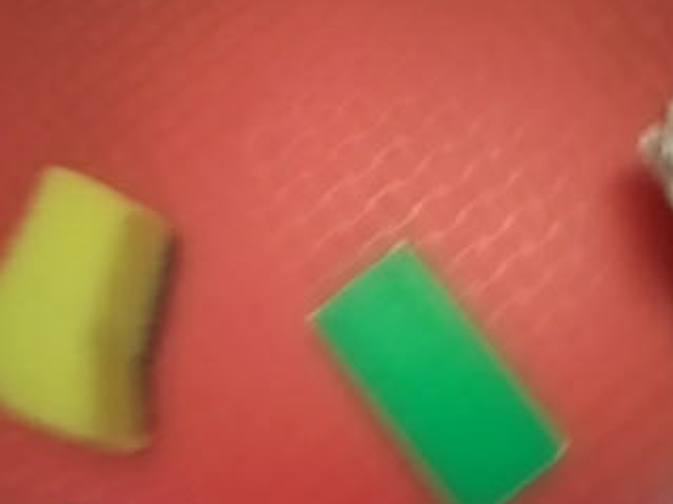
1. Please report the distance between the lens and point (x=425, y=68). Roughly is fine.
around 18 cm
2. depth of point (x=302, y=93)
Roughly is fine.
around 19 cm
3. What distance separates point (x=13, y=45) from the camera? Roughly is fine.
around 20 cm
4. Determine the distance from point (x=7, y=142) to point (x=150, y=47). Roughly is fine.
around 5 cm
5. Give the depth of point (x=317, y=60) relative to the camera. Roughly is fine.
around 19 cm
6. Please tell me the depth of point (x=150, y=47) as seen from the camera. Roughly is fine.
around 20 cm
7. So how far is point (x=425, y=68) from point (x=317, y=60)? Roughly is fine.
around 3 cm
8. Quick one: depth of point (x=7, y=142)? Roughly is fine.
around 20 cm
